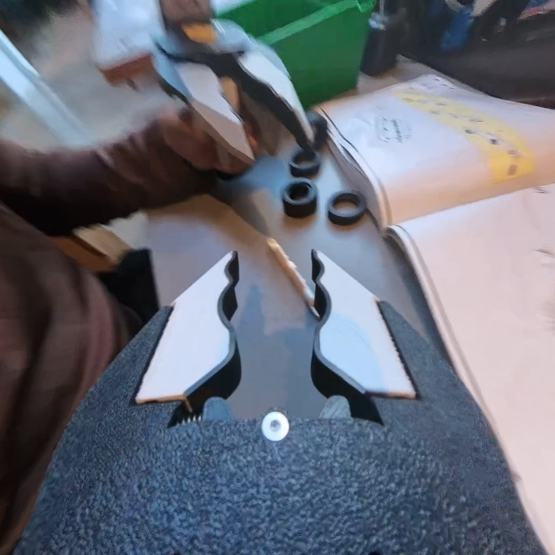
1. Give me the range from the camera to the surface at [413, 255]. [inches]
About 7.7 inches from the camera.
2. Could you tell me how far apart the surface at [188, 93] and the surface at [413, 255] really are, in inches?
Just about 8.3 inches.
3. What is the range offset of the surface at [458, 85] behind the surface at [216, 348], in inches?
It's 10.3 inches farther away.
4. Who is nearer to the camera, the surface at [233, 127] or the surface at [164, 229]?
It's the surface at [233, 127].
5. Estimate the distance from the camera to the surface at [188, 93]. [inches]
Somewhere near 6.4 inches.
